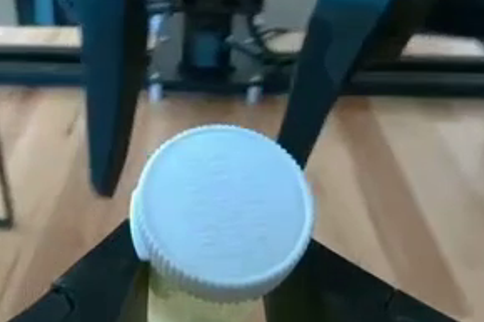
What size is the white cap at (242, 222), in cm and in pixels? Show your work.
Actual size ≈ 2.8 cm
Endpoints: (142, 172), (302, 252)
Size in pixels = sqrt((302 - 142)^2 + (252 - 172)^2) = 179 px
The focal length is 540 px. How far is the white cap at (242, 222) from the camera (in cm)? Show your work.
Distance = focal length * actual size / size in pixels = 540 * 2.8 / 179 = 8.4 cm
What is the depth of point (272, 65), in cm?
59.5
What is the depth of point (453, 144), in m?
0.508
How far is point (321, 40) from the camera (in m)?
0.136
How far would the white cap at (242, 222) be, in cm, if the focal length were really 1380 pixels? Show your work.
Distance = focal length * actual size / size in pixels = 1380 * 2.8 / 179 = 21.6 cm
